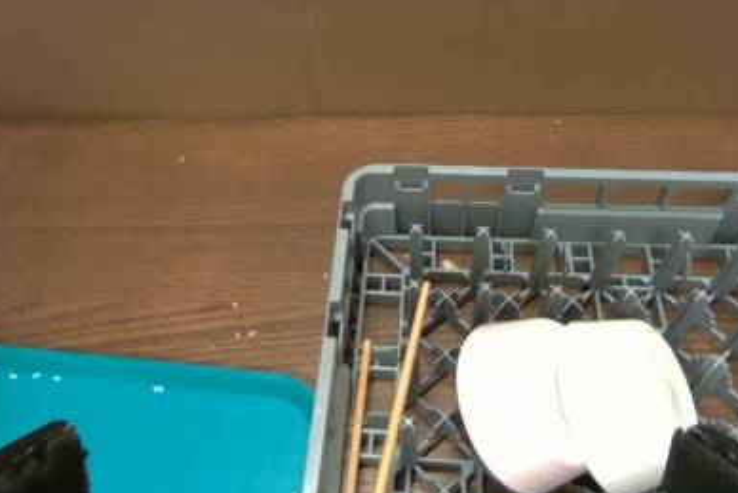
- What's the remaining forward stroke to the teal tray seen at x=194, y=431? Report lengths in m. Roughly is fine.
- I'd say 0.31m.
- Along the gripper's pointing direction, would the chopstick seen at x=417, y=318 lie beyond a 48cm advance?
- No
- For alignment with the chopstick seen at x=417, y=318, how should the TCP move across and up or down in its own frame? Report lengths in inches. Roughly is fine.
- You'd move 1in to the right and 6in down.
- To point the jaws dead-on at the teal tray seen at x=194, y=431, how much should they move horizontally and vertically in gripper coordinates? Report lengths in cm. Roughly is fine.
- Move 15cm to the left and 28cm down.
